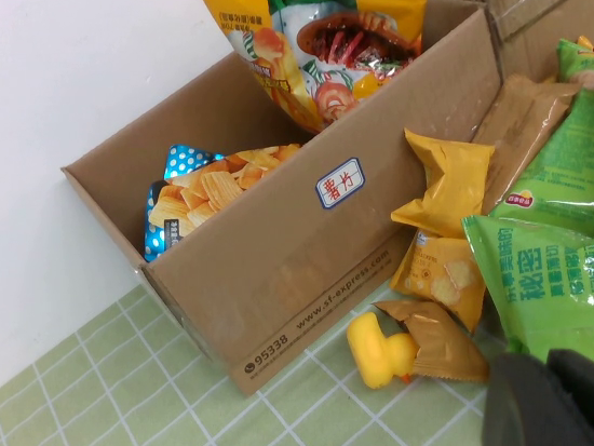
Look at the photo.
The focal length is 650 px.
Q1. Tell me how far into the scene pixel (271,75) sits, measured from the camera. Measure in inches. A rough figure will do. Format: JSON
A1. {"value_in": 19}

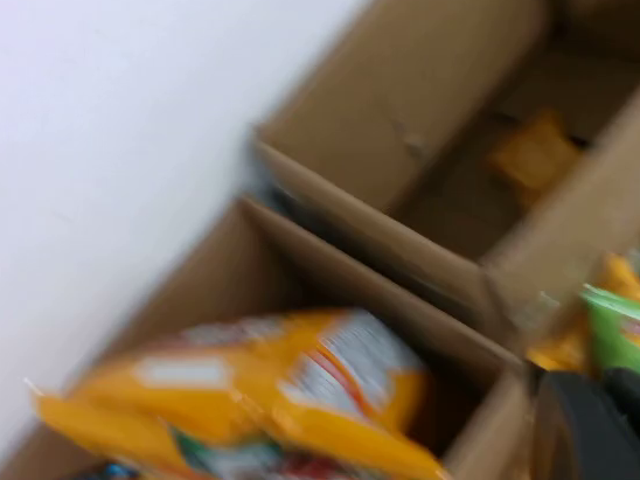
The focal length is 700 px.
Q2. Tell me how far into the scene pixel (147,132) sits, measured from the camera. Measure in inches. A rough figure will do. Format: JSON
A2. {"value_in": 15}

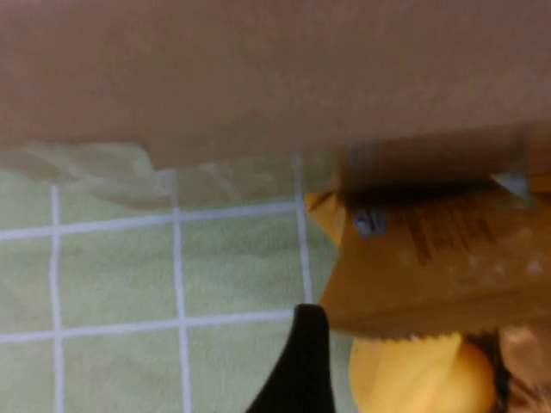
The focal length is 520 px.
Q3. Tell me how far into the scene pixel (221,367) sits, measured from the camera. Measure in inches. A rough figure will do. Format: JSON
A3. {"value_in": 7}

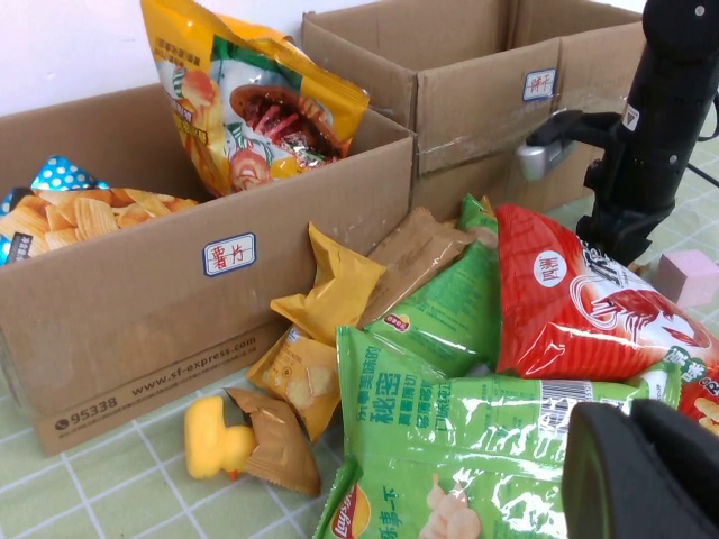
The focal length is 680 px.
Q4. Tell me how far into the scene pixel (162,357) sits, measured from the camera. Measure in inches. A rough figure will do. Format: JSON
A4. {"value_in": 18}

